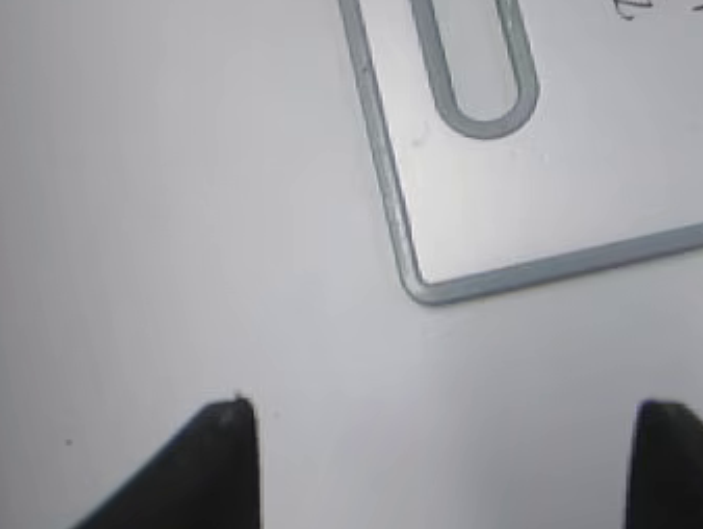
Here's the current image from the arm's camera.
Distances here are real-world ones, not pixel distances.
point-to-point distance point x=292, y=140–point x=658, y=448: 302 millimetres.
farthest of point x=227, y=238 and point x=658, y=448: Point x=227, y=238.
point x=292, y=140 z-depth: 394 millimetres.
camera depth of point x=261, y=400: 386 millimetres.
